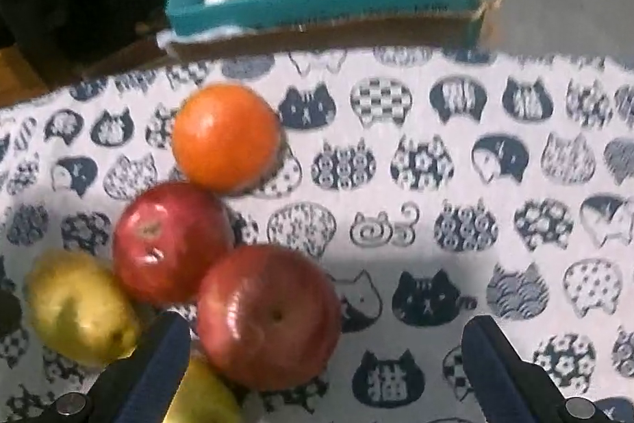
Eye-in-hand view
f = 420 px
To bring the dark red apple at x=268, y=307 to the yellow fruit at x=81, y=313, should the robot move it toward the left or the right side of the image?

Left.

If the small orange at x=226, y=134 stays put, which way does the yellow fruit at x=81, y=313 go to reach it, right or left?

Right.

In the robot's view, is the dark red apple narrower than 100 mm? (Y/N)

Y.

Where is the dark red apple vertically in the frame compared to the small orange at x=226, y=134, up or down?

Down.

Image-space vertical direction needed to move the small orange at x=226, y=134 onto the yellow fruit at x=81, y=313: up or down?

Down.

